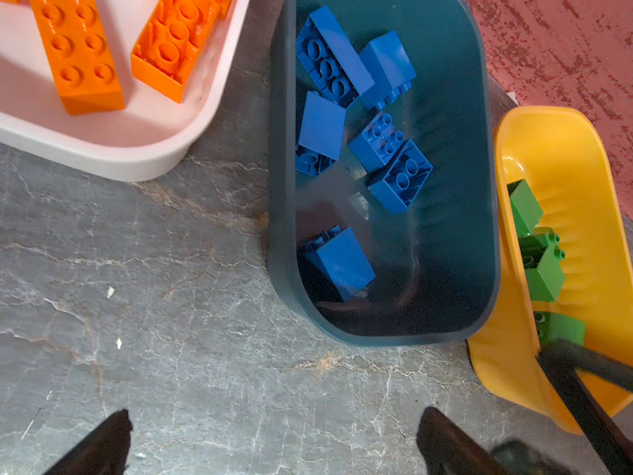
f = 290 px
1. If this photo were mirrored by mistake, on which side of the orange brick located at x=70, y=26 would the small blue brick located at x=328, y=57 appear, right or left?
Left.
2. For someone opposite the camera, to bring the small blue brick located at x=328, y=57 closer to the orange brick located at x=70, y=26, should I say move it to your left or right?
Right.
